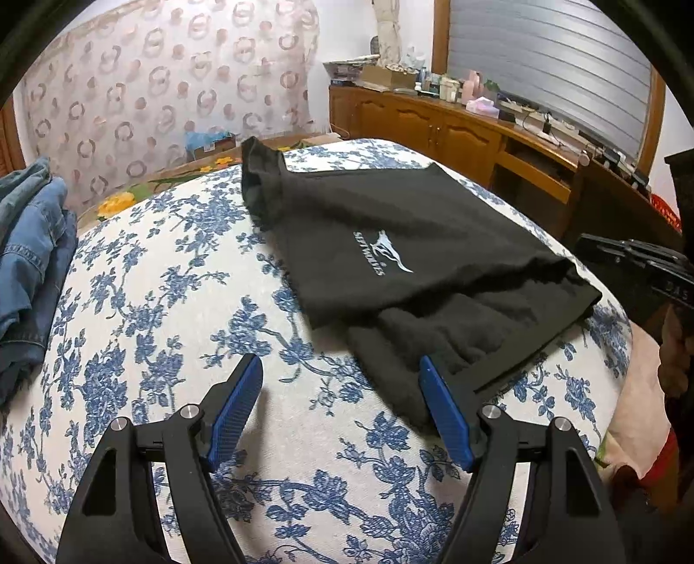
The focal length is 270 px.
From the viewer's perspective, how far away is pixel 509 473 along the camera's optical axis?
0.152ft

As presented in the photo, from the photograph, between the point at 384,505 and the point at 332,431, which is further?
the point at 332,431

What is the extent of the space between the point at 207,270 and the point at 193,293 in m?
0.02

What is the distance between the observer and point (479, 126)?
3.095 feet

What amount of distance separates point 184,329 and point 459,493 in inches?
7.07

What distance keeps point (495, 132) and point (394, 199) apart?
1122 mm

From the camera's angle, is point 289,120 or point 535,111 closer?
point 535,111

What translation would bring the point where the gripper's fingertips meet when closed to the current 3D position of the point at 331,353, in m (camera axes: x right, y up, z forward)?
(-0.004, 0.002, 0.011)

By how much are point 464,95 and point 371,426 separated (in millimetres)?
1689

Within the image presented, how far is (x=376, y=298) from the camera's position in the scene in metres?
0.14

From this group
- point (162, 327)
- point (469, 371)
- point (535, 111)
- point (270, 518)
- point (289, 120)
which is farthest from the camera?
point (289, 120)

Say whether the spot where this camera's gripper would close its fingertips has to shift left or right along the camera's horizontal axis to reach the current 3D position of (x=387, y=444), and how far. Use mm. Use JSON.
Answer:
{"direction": "right", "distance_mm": 22}

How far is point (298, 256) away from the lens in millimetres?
160

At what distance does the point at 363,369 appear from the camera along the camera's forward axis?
5.29 inches

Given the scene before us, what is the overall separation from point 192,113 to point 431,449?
2.03 meters

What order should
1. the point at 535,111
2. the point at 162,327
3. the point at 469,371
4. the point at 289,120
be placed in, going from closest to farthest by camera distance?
1. the point at 469,371
2. the point at 162,327
3. the point at 535,111
4. the point at 289,120

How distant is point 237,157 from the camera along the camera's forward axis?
104.8cm

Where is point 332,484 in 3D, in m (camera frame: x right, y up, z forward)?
(-0.003, -0.083, 0.095)

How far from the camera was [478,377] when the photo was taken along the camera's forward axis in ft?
0.38

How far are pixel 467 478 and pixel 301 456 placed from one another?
80 mm

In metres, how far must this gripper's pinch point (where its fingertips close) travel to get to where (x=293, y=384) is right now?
0.03

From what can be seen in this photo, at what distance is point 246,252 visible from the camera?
0.20 meters

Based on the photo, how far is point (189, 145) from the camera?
138.4cm

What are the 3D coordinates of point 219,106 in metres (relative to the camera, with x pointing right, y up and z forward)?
(-0.823, 1.271, 1.363)

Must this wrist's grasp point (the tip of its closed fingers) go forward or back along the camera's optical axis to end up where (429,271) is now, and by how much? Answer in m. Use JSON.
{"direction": "forward", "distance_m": 0.026}

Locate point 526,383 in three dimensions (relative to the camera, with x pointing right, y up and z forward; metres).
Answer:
(0.110, -0.053, 0.124)

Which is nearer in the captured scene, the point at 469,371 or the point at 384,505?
the point at 384,505
